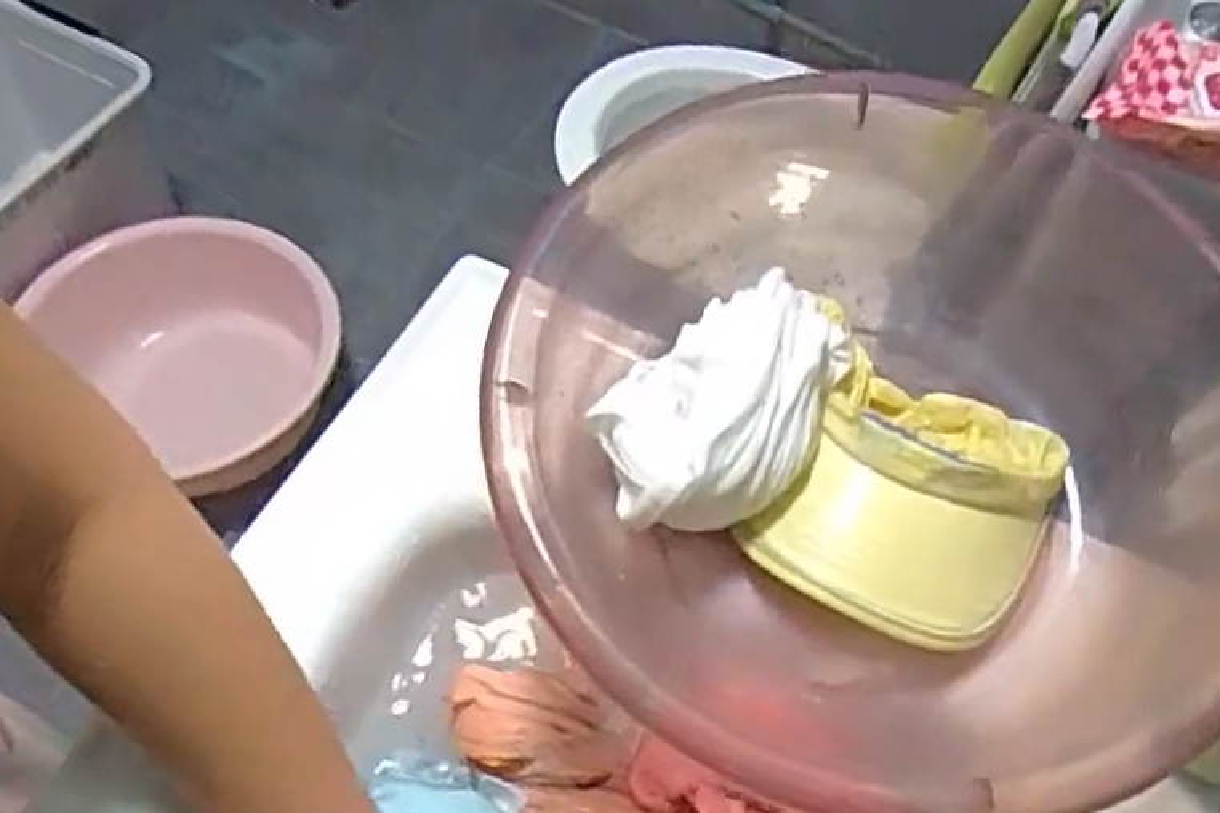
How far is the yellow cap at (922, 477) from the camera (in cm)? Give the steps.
Edge pixels: (743, 523), (990, 638)
True size ≈ 13.3 cm
Size in the image = √((990 - 743)² + (638 - 523)²) = 272 px
Focal length ≈ 1080 px
Distance from the camera = focal length × true size / size in the image = 1080 × 13.3 / 272 = 52.8 cm
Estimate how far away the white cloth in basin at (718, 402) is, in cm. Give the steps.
Edge pixels: (617, 517), (845, 330)
True size ≈ 13.9 cm
Size in the image = √((845 - 617)² + (517 - 330)²) = 295 px
Distance from the camera = focal length × true size / size in the image = 1080 × 13.9 / 295 = 50.9 cm
